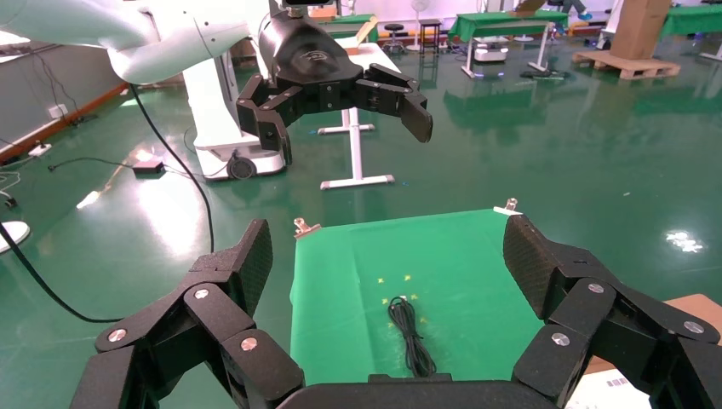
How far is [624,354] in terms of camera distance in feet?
0.31

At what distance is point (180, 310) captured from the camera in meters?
0.10

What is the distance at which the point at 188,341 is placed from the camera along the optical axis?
0.315ft

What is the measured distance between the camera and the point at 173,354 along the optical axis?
9.4 centimetres

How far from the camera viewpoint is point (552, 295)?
0.12 meters

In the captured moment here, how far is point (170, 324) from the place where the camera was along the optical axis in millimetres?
97

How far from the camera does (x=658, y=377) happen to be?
9.0cm

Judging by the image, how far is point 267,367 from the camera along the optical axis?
76 millimetres

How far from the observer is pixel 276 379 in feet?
0.24
